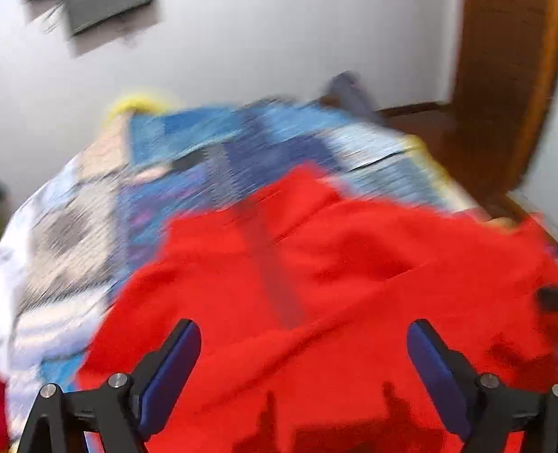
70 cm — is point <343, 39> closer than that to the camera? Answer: No
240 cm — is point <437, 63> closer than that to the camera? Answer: Yes
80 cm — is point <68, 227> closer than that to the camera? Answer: Yes
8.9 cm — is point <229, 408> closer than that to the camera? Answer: No
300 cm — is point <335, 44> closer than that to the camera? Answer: Yes
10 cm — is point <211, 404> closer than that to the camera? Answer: No
